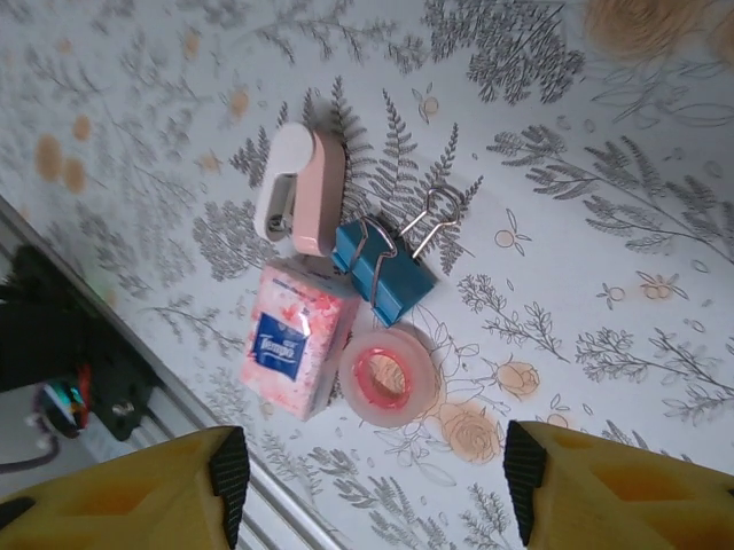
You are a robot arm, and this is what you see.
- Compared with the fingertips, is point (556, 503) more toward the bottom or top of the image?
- Point (556, 503) is nearer the bottom of the image than the fingertips.
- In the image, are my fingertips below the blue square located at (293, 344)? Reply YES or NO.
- YES.
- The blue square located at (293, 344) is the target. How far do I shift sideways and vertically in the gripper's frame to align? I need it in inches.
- To center the blue square located at (293, 344) on the tool axis, the gripper moves 1.6 in left and 2.4 in down.
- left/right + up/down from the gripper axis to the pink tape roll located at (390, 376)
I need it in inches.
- The gripper should go 0.4 in right and 3.1 in down.
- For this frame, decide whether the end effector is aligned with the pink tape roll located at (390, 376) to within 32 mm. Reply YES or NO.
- NO
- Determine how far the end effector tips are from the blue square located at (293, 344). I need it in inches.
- I estimate 5.8 in.
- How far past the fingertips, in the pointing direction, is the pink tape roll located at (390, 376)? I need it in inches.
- Approx. 4.9 in.
